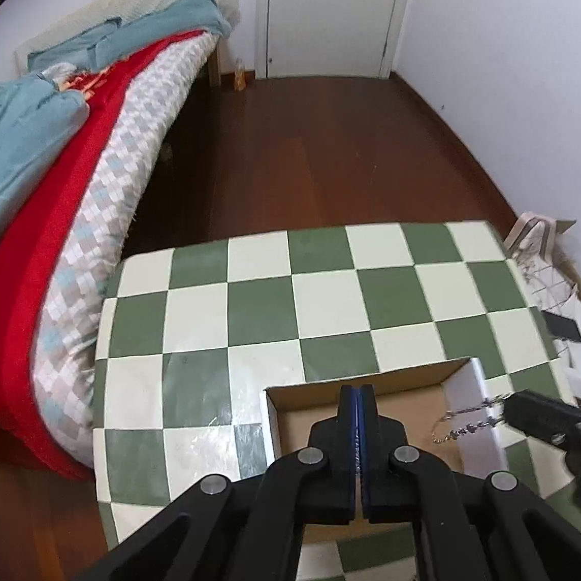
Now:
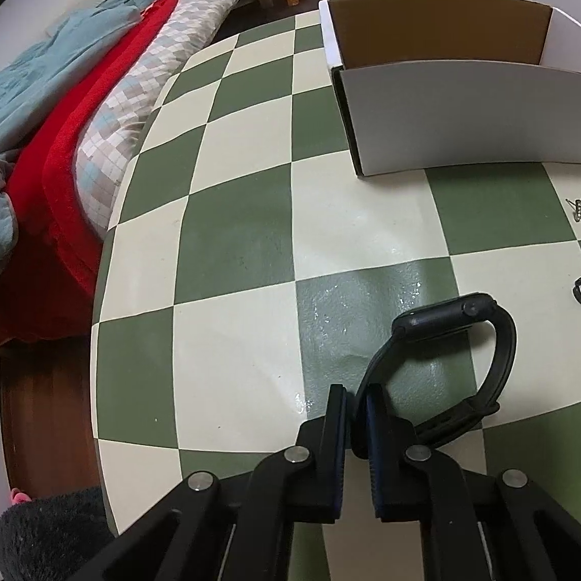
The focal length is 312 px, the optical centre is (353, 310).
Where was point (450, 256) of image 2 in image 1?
[344, 574]
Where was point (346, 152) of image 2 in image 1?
hidden
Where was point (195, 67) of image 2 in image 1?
[132, 301]
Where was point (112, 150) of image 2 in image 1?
[69, 392]
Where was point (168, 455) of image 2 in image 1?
out of view
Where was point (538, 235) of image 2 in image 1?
[396, 557]
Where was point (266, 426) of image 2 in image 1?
out of view
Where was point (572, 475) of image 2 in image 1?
out of view
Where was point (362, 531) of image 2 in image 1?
out of view
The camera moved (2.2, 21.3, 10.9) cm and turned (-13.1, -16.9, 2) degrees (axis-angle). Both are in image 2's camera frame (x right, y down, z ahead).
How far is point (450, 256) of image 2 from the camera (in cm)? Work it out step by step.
Same point in image 1: (344, 574)
Lens distortion: too large to triangulate
Estimated depth: about 14.2 cm
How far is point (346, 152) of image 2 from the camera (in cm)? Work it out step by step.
Same point in image 1: hidden, so can't triangulate
Estimated depth: about 16.9 cm
